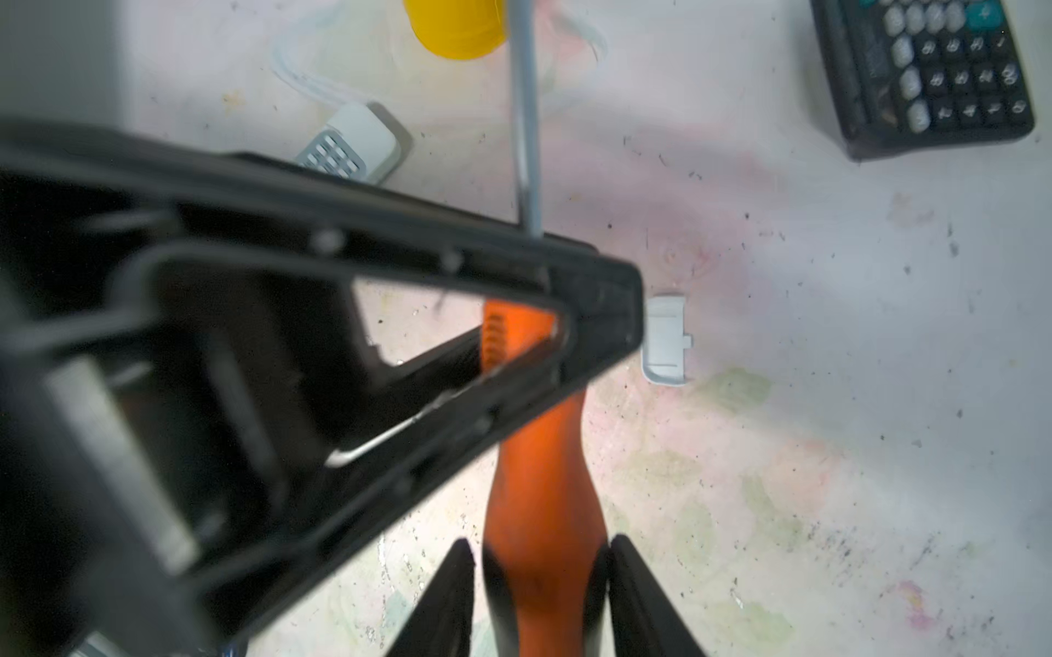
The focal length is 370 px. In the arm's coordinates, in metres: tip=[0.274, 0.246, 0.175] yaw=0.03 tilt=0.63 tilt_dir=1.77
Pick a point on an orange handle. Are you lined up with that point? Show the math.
Orange handle: pixel (540, 501)
Spot straight below the gripper: (531, 556)
Error right in the image ~ 0.005 m
Error up in the image ~ 0.017 m
Image right, in the arm's axes = (cos(yaw), sin(yaw)) = (cos(0.03), sin(0.03)) = (1.000, 0.030)
Image up, in the arm's axes = (-sin(yaw), cos(yaw)) = (-0.030, 1.000)
Move = error right * image right + error up * image up = 0.005 * (1.000, 0.030) + 0.017 * (-0.030, 1.000) = (0.004, 0.017) m
Goal = tip + move = (0.274, 0.246) + (0.004, 0.017) = (0.278, 0.263) m
Length of the move = sqrt(0.004**2 + 0.017**2) = 0.017 m
Lined up (within 0.02 m)? 0.017 < 0.02, so yes
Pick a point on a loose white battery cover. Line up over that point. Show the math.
Loose white battery cover: pixel (664, 341)
Spot straight below the gripper: (531, 556)
Error right in the image ~ 0.073 m
Error up in the image ~ 0.076 m
Image right, in the arm's axes = (cos(yaw), sin(yaw)) = (cos(0.03), sin(0.03)) = (1.000, 0.030)
Image up, in the arm's axes = (-sin(yaw), cos(yaw)) = (-0.030, 1.000)
Move = error right * image right + error up * image up = 0.073 * (1.000, 0.030) + 0.076 * (-0.030, 1.000) = (0.071, 0.078) m
Goal = tip + move = (0.274, 0.246) + (0.071, 0.078) = (0.345, 0.324) m
Length of the move = sqrt(0.071**2 + 0.078**2) = 0.105 m
Lined up before moving (within 0.02 m)? 0.105 >= 0.02, so no
